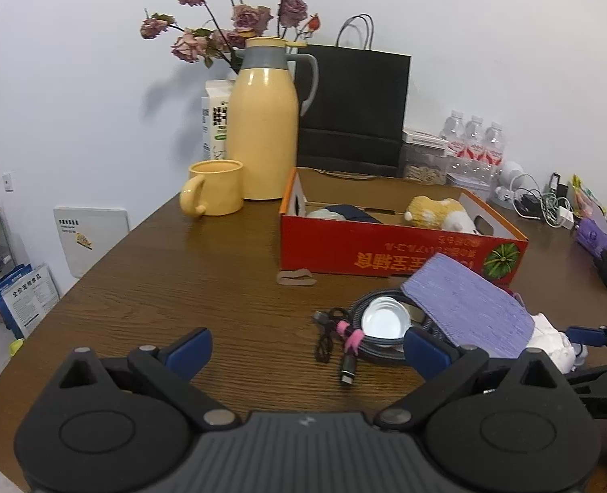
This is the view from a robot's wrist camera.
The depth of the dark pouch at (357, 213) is forty-seven centimetres.
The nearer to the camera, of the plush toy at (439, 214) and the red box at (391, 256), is the red box.
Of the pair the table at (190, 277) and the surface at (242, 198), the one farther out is the surface at (242, 198).
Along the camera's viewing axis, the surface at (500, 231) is thirty-nine centimetres out.
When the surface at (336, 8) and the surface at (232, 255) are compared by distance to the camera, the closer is the surface at (232, 255).
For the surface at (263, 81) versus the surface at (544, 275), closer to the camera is the surface at (544, 275).
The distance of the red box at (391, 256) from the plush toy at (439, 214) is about eighteen centimetres.
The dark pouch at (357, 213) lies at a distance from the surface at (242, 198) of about twenty centimetres.
